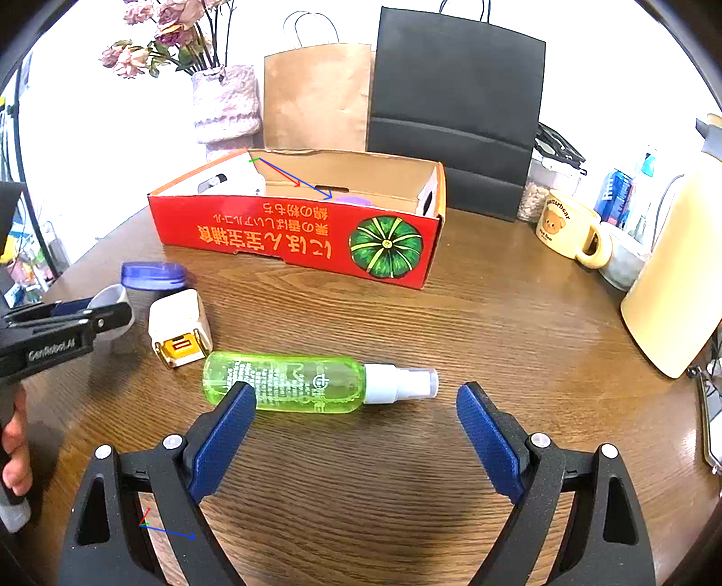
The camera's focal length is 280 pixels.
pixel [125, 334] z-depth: 0.177 metres
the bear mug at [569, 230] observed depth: 0.295 metres
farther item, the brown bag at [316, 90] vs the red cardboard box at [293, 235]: the brown bag
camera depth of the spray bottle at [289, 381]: 0.131 metres
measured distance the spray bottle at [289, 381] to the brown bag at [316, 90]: 0.450 metres
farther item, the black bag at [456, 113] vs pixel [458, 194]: pixel [458, 194]
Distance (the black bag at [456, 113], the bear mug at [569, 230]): 0.230 metres
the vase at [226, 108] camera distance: 0.340 metres
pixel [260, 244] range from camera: 0.247 metres
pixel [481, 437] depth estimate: 0.084 metres
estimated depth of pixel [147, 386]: 0.146 metres
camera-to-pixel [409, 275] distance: 0.226 metres
